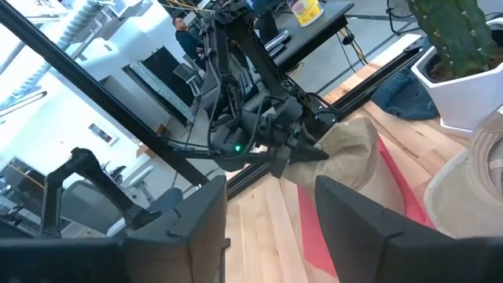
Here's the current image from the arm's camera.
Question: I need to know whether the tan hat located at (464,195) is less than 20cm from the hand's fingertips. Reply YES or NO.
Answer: NO

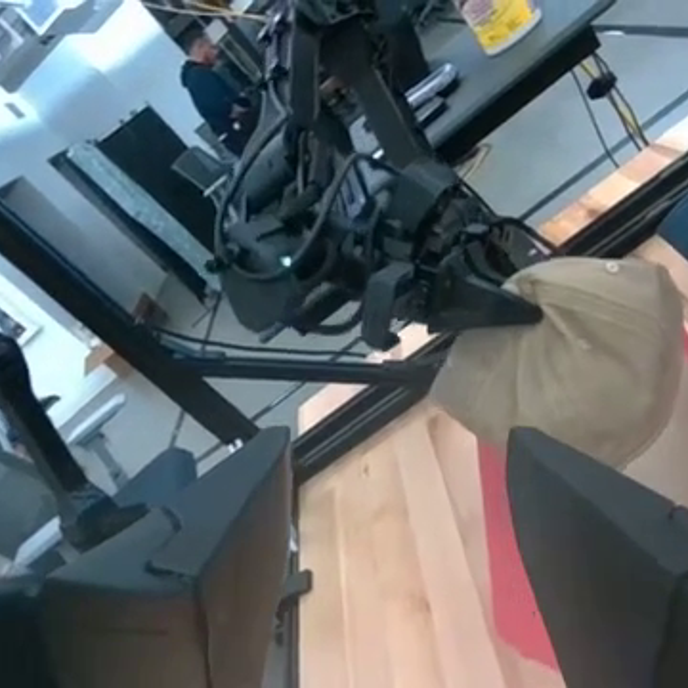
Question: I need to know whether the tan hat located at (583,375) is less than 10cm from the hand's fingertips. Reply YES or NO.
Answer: NO

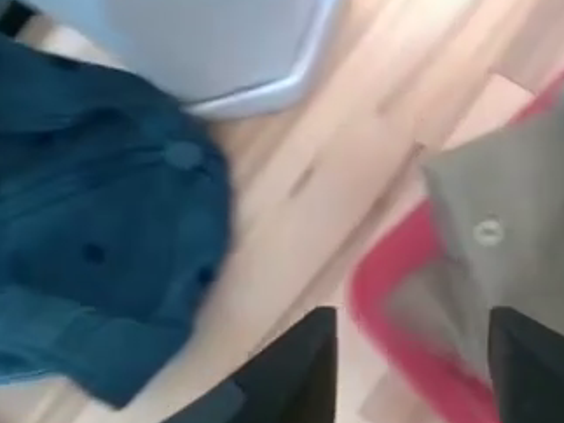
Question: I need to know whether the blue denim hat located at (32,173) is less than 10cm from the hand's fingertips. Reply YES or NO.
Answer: NO

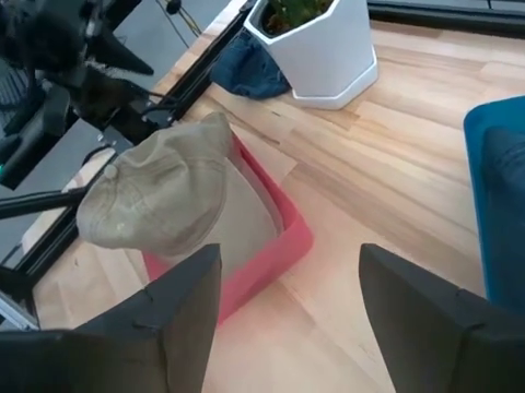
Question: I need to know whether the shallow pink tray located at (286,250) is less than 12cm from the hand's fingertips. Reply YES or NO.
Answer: NO

